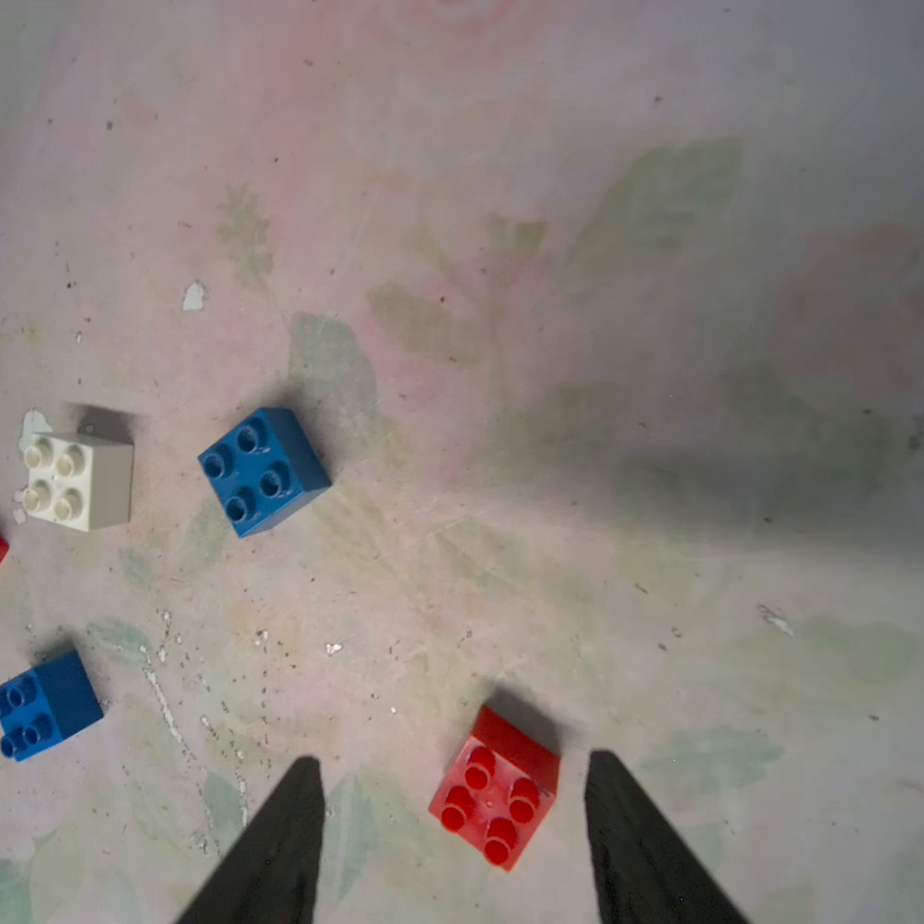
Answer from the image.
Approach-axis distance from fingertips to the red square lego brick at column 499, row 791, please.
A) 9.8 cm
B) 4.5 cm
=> B
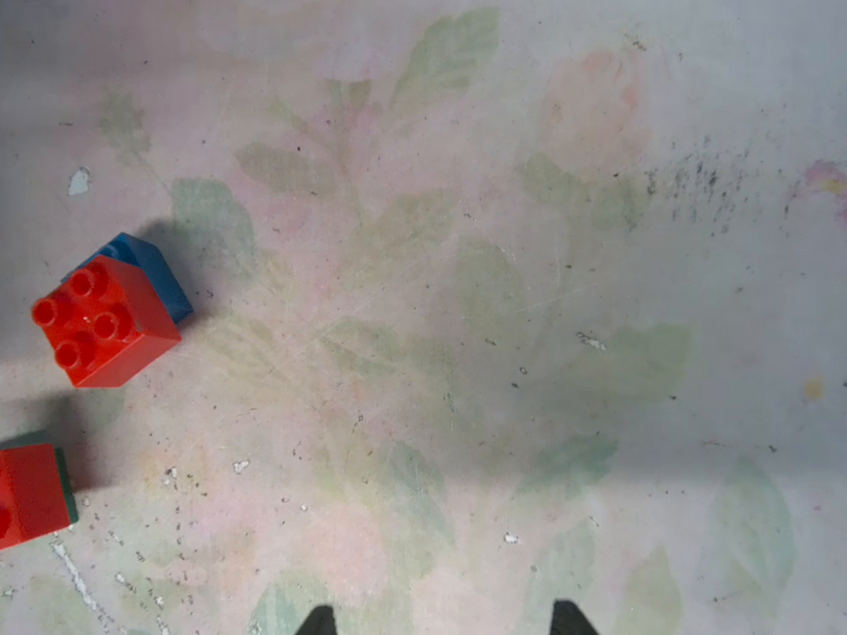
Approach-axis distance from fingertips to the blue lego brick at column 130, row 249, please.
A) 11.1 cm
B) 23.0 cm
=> A
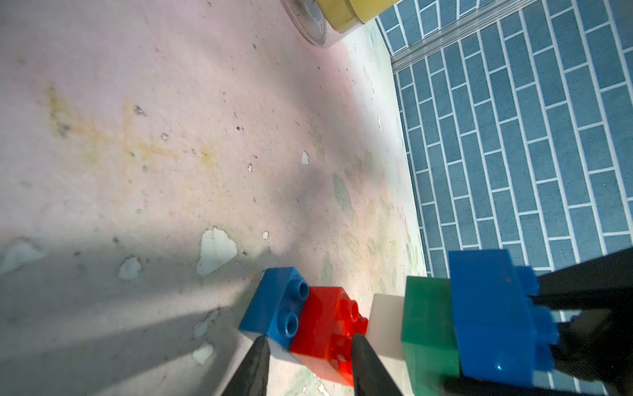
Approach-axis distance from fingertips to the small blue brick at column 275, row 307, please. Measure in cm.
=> 0.7 cm.
